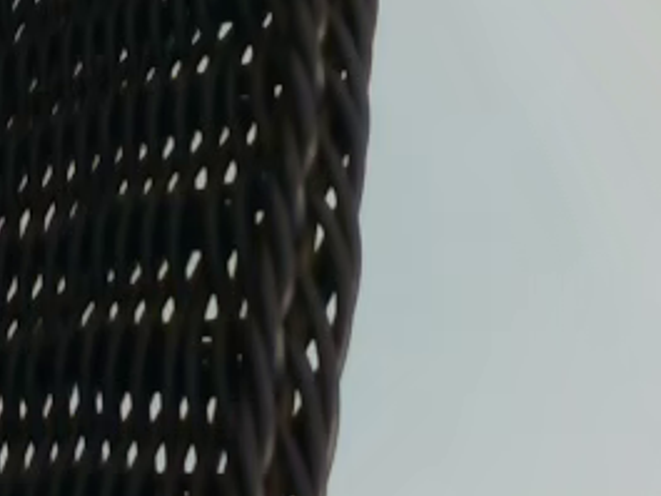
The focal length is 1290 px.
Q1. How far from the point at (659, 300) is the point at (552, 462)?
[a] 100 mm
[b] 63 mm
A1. b

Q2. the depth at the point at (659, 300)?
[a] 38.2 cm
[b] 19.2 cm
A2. a

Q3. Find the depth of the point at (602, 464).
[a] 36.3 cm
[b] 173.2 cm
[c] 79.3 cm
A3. a

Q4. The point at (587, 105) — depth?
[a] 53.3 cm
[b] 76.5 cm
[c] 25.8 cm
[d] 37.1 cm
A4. d

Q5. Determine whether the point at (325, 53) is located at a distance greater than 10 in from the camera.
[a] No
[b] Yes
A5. a

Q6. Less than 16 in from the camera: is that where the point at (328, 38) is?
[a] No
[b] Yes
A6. b

